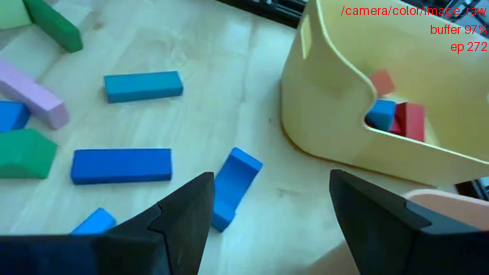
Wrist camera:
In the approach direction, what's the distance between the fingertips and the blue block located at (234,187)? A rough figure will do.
Roughly 9 centimetres
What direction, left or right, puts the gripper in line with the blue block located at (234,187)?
Left
